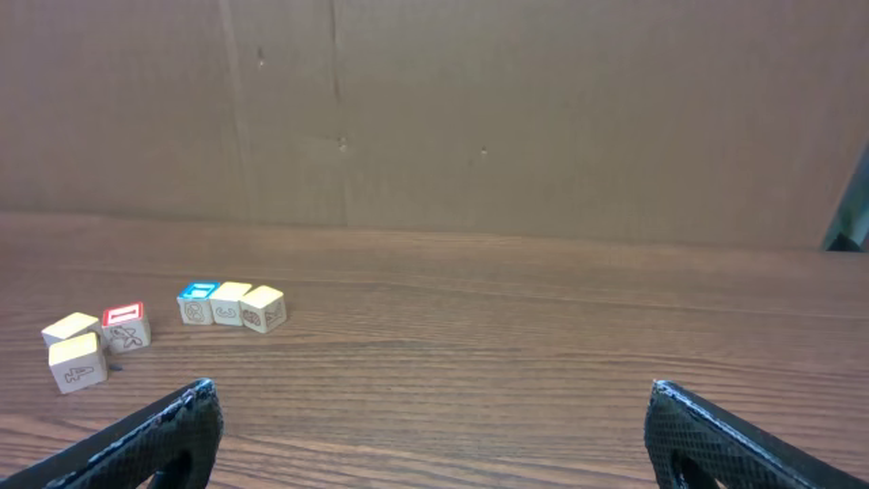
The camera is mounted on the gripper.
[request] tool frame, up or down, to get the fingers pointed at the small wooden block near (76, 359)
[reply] down
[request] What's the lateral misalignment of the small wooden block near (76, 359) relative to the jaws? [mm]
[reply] left 276
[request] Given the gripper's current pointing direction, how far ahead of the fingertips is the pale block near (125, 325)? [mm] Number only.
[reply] 243
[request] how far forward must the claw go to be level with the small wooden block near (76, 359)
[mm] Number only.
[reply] 196
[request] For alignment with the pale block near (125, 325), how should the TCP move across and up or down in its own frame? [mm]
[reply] left 268, down 153
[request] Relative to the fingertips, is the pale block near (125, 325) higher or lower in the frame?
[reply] higher
